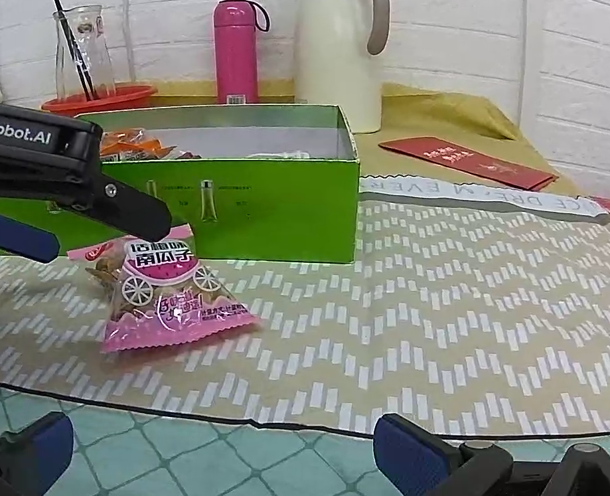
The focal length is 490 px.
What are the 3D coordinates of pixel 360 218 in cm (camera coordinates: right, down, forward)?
(4.4, -2.3, 39.5)

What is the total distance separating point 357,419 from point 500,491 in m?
0.13

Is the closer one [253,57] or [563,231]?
[563,231]

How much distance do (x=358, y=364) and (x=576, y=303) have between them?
0.16 m

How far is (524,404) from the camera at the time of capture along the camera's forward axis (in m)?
0.21

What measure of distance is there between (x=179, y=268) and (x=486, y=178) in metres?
0.39

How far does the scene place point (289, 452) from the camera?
7.11 inches

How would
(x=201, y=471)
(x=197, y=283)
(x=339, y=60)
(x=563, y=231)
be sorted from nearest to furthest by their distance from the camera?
1. (x=201, y=471)
2. (x=197, y=283)
3. (x=563, y=231)
4. (x=339, y=60)

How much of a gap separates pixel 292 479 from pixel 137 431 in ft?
0.22

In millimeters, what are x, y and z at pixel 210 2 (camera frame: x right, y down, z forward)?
(-140, -407, 737)

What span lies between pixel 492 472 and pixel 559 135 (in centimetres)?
84.9

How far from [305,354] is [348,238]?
0.329ft

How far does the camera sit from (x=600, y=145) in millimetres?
774

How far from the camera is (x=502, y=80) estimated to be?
2.481 ft

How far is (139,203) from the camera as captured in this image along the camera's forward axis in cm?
19.8

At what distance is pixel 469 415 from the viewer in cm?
20.0

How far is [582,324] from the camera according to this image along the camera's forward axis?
0.864 feet

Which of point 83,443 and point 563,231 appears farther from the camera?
point 563,231

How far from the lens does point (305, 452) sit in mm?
180

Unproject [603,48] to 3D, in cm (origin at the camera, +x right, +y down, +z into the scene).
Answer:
(53.3, -35.3, 70.2)

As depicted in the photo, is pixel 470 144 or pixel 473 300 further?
pixel 470 144

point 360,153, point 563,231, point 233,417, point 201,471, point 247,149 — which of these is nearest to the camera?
point 201,471

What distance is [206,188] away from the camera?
11.85 inches
